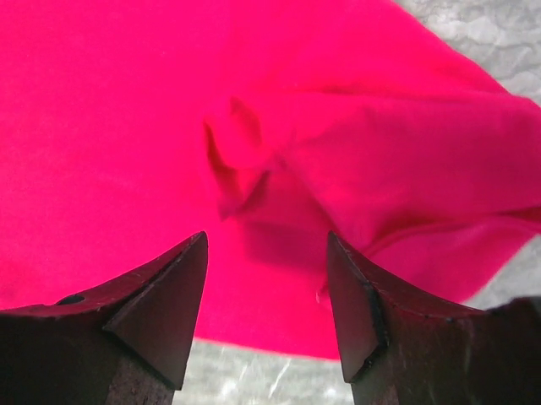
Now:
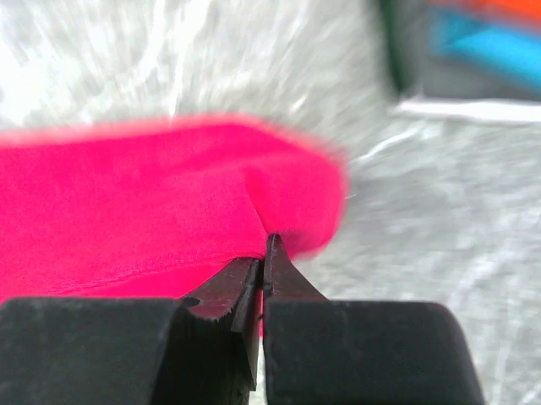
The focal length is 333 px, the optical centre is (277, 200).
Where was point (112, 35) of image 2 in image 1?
out of view
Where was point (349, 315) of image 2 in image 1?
on the gripper
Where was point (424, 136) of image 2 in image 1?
out of view
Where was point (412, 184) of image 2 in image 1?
out of view
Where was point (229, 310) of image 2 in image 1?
on the gripper
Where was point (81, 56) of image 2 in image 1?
out of view
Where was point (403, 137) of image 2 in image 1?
out of view
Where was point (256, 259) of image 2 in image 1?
on the gripper
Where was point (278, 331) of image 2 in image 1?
on the gripper
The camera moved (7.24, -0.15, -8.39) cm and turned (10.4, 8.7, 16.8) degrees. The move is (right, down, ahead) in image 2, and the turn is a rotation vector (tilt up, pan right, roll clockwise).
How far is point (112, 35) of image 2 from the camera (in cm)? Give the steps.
Same point in image 1: out of view, so can't triangulate
Estimated depth ≈ 23.9 cm
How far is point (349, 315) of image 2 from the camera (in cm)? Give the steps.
Same point in image 1: it moves with the camera, so can't triangulate
Estimated depth ≈ 3.3 cm
